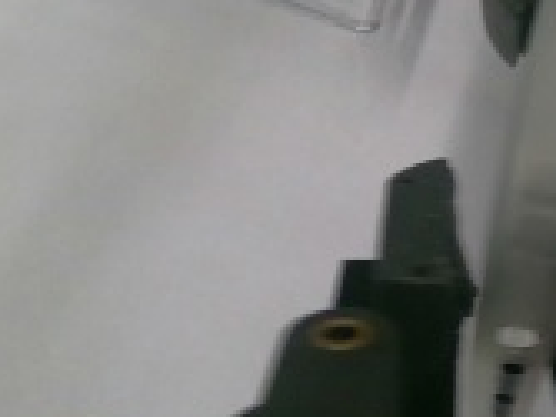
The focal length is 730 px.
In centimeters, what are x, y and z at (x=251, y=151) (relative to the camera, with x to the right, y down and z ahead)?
(-0.8, -2.1, 27.4)

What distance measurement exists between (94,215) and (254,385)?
0.255 ft

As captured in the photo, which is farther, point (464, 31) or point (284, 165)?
point (464, 31)

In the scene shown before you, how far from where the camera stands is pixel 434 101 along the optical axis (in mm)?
299

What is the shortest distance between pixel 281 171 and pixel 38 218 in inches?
3.20

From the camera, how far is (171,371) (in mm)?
226

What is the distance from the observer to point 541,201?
0.08 metres

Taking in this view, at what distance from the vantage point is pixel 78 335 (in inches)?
9.05

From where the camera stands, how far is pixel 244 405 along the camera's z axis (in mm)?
223

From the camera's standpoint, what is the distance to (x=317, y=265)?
0.25 m

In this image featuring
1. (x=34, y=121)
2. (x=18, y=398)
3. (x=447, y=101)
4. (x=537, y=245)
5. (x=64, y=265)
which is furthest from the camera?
(x=447, y=101)

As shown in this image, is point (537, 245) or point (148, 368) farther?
point (148, 368)

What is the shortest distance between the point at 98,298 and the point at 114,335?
13mm

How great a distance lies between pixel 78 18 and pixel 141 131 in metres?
0.06

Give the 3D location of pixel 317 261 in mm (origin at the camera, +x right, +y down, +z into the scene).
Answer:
(15, 18, 252)

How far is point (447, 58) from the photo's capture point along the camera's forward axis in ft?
1.03

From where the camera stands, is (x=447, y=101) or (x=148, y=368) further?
(x=447, y=101)

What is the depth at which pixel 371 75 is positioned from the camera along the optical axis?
0.991 feet

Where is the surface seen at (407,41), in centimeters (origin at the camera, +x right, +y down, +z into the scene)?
(5.8, -7.4, 31.6)

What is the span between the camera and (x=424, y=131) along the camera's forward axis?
0.29 metres

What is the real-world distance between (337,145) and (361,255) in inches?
1.93

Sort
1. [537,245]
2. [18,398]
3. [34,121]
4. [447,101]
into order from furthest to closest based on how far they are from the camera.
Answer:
1. [447,101]
2. [34,121]
3. [18,398]
4. [537,245]

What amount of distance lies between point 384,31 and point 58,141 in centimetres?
14.2
